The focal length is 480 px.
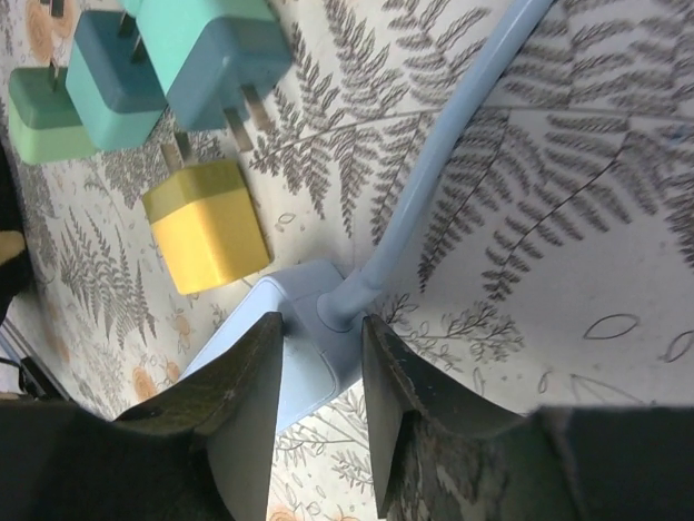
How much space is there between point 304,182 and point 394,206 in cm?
3.8

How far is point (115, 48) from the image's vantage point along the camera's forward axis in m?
0.186

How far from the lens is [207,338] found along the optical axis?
24.3cm

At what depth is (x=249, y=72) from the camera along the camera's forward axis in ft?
0.478

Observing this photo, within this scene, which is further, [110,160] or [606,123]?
[110,160]

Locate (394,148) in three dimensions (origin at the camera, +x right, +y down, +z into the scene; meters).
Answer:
(0.013, -0.032, 0.138)

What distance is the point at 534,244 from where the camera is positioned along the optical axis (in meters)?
0.120

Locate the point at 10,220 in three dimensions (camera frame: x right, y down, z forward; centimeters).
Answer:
(-29.0, -3.4, 39.8)

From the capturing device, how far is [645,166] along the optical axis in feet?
0.329

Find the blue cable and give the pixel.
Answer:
(434, 155)

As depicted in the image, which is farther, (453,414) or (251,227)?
(251,227)

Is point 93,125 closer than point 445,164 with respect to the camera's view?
No

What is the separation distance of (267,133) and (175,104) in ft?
0.107

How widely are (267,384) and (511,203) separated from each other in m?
0.073

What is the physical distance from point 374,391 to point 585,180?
6.7cm

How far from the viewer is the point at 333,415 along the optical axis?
19.1 centimetres

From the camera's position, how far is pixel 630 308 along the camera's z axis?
110 millimetres

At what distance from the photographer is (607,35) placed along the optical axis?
98mm
